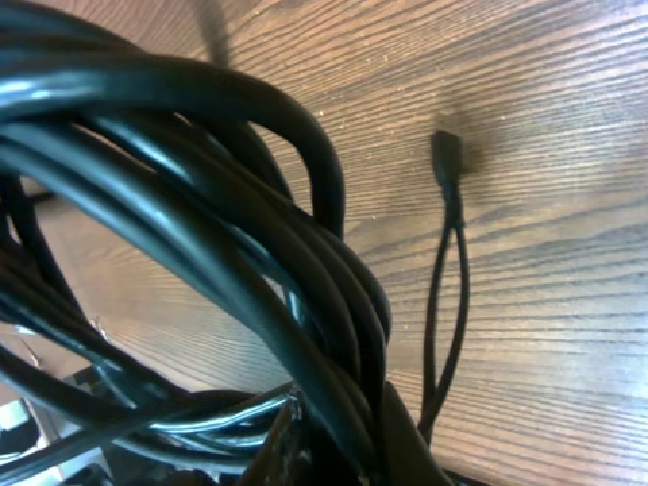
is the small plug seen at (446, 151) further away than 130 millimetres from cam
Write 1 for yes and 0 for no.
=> 1
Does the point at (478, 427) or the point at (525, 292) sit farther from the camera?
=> The point at (478, 427).
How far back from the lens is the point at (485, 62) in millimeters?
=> 215 millimetres.
